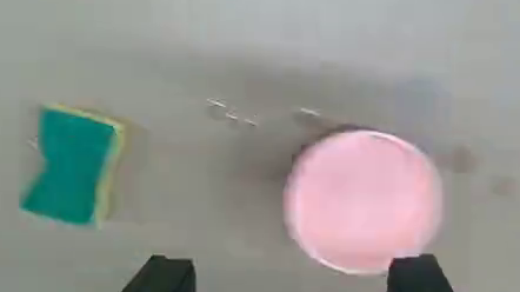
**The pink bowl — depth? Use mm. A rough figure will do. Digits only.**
444

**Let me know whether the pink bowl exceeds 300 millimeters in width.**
No

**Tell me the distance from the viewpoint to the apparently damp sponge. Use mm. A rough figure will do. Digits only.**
430

